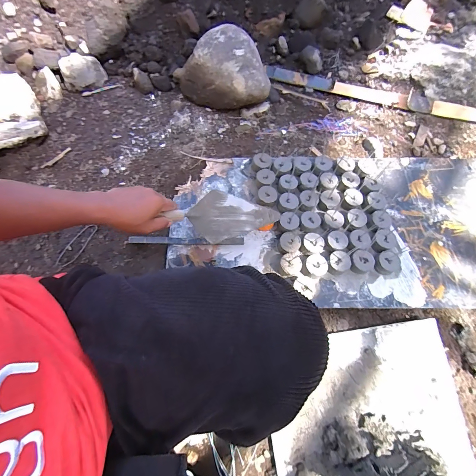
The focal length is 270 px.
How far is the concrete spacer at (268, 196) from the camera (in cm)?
75.2
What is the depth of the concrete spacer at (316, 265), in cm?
68.4
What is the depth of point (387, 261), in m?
0.66
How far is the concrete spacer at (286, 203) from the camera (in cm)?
74.4
